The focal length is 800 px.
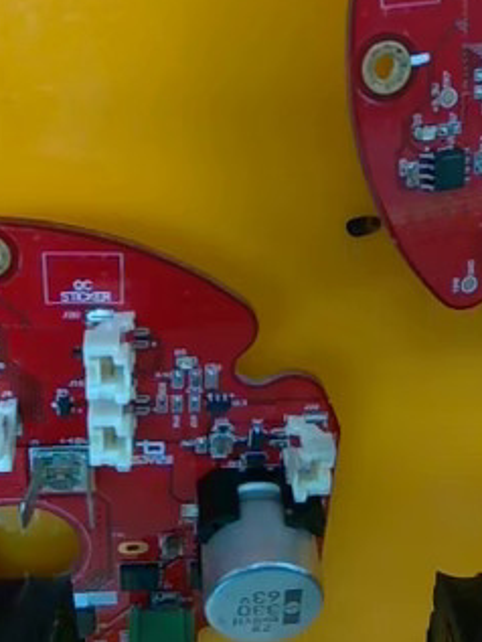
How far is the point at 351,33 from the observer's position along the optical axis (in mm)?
86

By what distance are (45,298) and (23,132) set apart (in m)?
0.022

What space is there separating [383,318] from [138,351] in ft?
0.125

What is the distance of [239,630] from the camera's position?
0.364 ft

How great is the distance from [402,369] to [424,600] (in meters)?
0.047

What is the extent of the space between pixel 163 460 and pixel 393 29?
0.216 ft

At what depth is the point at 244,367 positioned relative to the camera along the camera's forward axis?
121mm

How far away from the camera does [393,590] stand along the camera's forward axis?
5.64 inches

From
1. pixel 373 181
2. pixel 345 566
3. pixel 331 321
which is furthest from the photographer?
pixel 345 566

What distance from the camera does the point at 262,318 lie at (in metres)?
0.118

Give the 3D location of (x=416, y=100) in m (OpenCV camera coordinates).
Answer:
(0.021, -0.026, 0.091)

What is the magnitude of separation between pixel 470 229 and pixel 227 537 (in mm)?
52

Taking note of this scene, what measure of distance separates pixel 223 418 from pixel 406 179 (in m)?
0.041

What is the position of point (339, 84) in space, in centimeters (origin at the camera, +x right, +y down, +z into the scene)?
(1.3, -3.2, 10.4)

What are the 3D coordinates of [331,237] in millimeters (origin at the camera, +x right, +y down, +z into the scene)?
(13, -12, 113)

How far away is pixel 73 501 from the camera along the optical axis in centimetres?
11.7

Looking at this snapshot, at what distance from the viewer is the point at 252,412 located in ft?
0.368

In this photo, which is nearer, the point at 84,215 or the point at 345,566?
the point at 84,215

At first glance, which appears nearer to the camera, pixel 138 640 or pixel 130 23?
pixel 130 23

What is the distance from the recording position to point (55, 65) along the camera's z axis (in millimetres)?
99

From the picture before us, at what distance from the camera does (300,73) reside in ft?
0.337

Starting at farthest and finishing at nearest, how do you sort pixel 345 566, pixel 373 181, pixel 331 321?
pixel 345 566, pixel 331 321, pixel 373 181

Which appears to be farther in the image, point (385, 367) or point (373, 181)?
point (385, 367)
